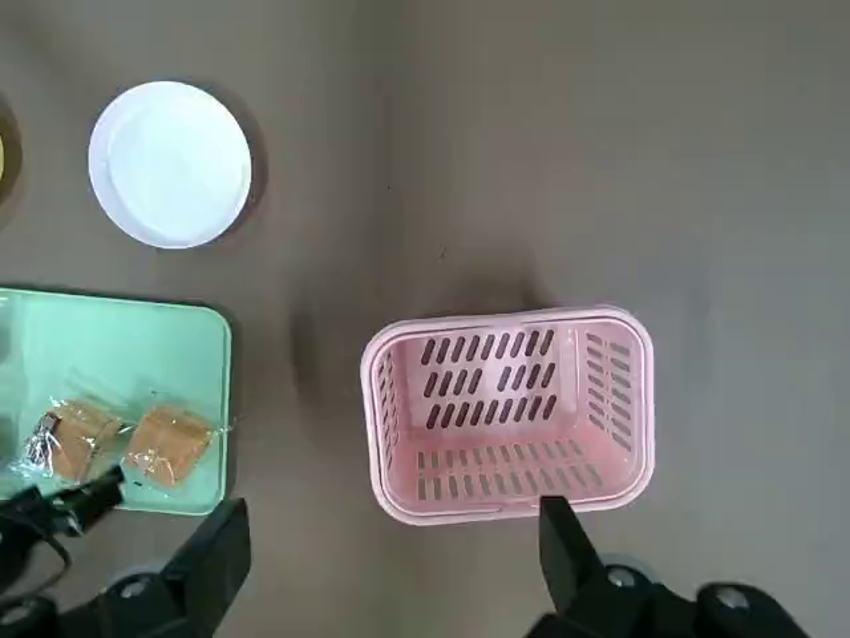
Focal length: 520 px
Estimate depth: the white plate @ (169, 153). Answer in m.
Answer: 0.591
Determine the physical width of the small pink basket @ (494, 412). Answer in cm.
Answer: 27.7
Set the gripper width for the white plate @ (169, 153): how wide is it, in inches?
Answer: 7.3
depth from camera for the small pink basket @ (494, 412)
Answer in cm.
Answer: 64.4
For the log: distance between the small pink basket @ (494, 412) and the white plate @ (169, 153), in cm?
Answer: 49.5
